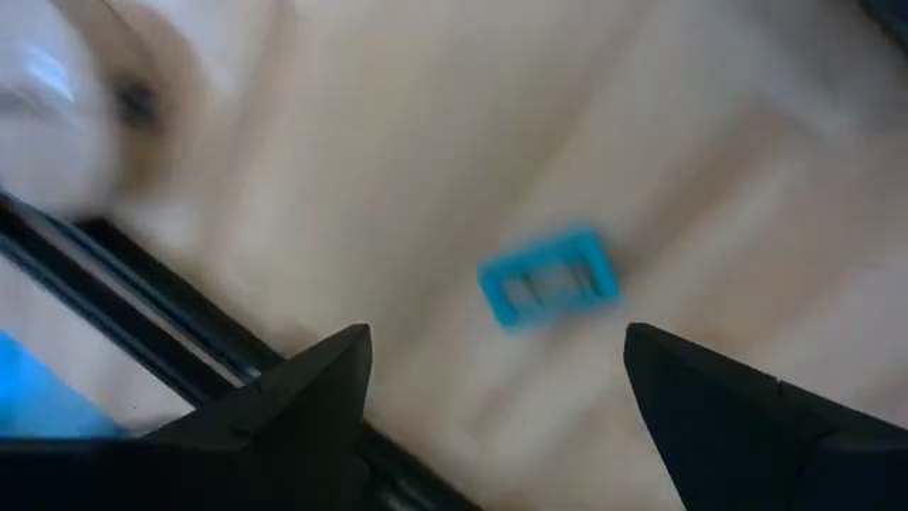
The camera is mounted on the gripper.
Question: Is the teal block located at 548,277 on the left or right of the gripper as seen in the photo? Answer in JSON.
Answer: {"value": "right"}

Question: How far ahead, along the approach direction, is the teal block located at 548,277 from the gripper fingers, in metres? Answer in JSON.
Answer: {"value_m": 0.116}

